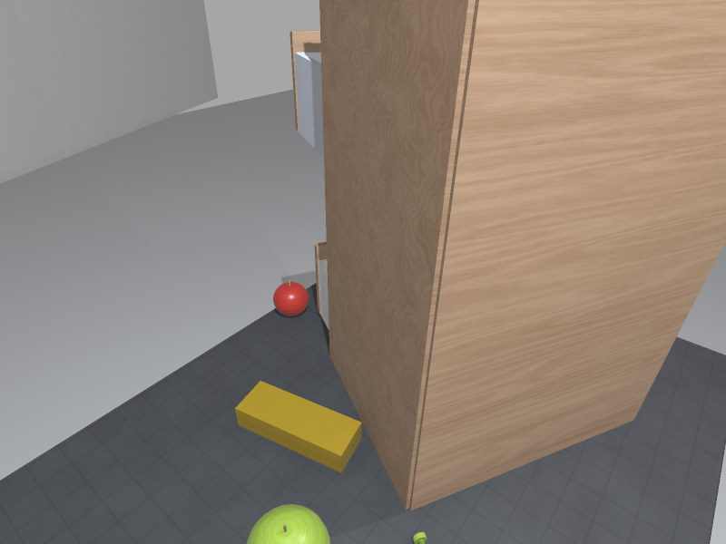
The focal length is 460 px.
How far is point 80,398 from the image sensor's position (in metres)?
1.644

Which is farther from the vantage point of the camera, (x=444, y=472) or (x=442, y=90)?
(x=444, y=472)

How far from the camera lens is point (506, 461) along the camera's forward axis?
0.562 m

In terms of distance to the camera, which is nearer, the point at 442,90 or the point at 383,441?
the point at 442,90

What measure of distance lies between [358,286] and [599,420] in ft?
1.206

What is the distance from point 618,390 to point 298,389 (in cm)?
43.1

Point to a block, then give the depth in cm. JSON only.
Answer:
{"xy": [299, 425], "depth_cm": 58.9}

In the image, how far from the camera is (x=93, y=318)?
2016mm

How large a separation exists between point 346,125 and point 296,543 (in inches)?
16.03

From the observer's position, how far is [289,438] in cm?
58.6

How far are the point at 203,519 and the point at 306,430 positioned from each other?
148 mm

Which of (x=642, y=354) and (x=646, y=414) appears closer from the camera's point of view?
(x=642, y=354)

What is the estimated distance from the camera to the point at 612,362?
21.01 inches

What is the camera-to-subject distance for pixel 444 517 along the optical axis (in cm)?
52.8

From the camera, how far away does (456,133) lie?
0.298 m

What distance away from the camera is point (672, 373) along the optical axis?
0.727 m

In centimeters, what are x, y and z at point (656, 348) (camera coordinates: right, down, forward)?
(35.6, 9.3, 55.9)

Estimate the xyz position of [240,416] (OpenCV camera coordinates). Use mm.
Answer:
(-164, 193, 615)
